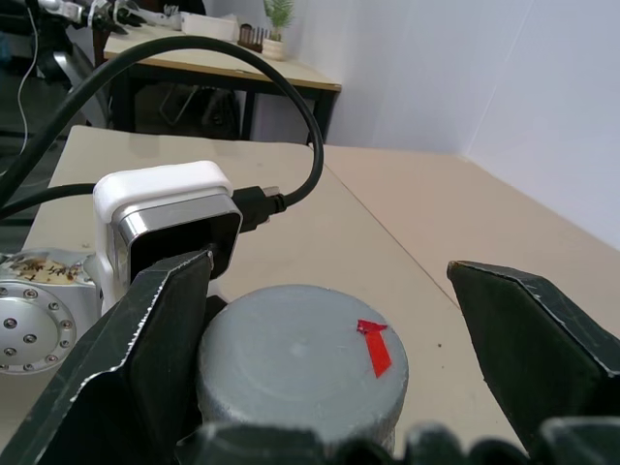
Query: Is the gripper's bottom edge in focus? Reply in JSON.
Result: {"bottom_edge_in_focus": false}
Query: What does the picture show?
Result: A grey cylindrical object with a red mark on top sits between two dark gripper jaws on a pale table, near a white-and-silver device with a black cable.
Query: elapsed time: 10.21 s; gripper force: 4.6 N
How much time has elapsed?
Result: 10.21 s
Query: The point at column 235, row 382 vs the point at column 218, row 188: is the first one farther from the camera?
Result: No.
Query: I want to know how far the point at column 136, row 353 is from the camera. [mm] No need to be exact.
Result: I'd say 59 mm.
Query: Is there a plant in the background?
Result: Yes, a small green plant stands on the table at the back.
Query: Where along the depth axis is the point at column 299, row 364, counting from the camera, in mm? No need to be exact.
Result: 78 mm from the camera.
